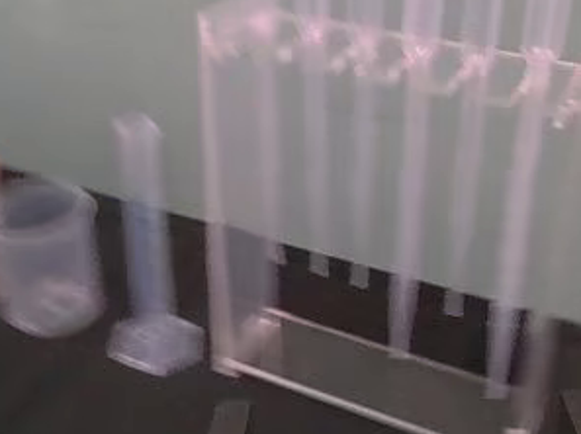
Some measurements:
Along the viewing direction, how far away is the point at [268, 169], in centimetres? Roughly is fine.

36 cm.

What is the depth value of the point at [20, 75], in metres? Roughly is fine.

It's 0.95 m away.

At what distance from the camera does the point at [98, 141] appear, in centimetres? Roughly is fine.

Close to 94 cm.

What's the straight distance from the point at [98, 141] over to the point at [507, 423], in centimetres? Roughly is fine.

Approximately 68 cm.

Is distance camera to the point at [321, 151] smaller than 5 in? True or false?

False

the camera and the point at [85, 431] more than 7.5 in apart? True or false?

True

